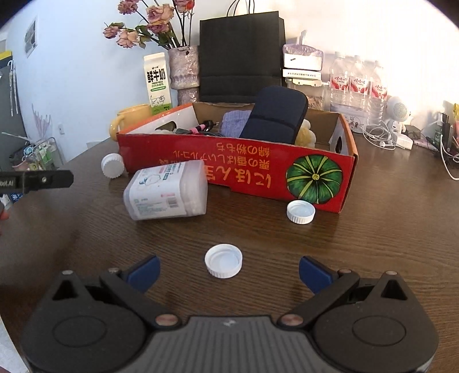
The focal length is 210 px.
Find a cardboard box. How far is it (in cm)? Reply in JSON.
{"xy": [262, 169], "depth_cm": 22.3}
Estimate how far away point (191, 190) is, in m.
0.199
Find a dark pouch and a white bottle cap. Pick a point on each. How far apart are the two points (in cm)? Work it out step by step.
Dark pouch: at (279, 110), depth ~ 25.7 cm
White bottle cap: at (223, 258), depth ~ 17.3 cm
Gap in the image plane ~ 18.4 cm
Depth gap = 25.7 - 17.3 = 8.4 cm
Distance = sqrt(gap in the image plane**2 + depth gap**2) = sqrt(18.4**2 + 8.4**2) = 20.2 cm
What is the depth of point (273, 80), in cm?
50.2
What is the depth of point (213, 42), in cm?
49.4
